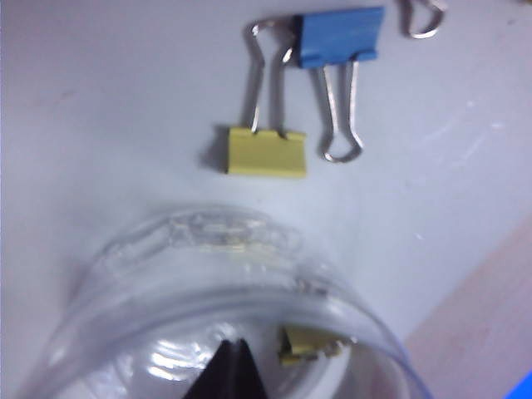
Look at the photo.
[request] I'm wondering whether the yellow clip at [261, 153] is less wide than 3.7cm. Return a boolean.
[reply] true
